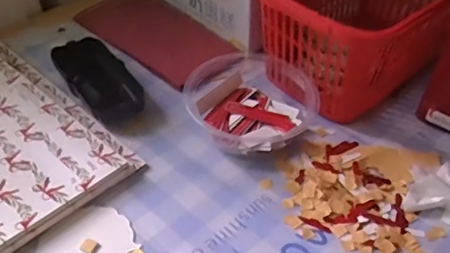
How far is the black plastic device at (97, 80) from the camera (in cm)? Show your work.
Edges: (68, 41), (129, 119)
True size: about 9.4 cm
Size in pixels = sqrt((129 - 68)^2 + (119 - 41)^2) = 99 px
Focal length: about 510 px
Depth = focal length * true size / size in pixels = 510 * 9.4 / 99 = 48.4 cm
